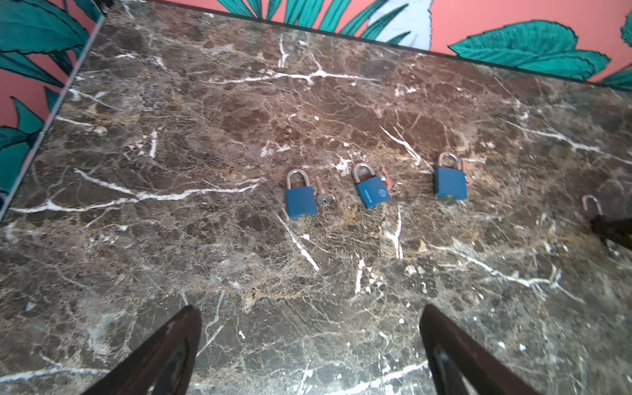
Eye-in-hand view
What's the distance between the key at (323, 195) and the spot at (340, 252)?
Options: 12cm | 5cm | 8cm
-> 8cm
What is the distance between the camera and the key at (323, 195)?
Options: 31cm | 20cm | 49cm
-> 31cm
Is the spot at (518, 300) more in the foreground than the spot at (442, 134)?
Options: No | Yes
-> Yes
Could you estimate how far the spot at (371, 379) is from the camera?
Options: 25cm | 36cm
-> 25cm
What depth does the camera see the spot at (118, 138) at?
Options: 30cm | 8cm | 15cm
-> 30cm
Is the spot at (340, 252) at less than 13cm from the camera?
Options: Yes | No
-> No
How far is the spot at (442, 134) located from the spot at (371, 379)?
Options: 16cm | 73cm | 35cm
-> 35cm
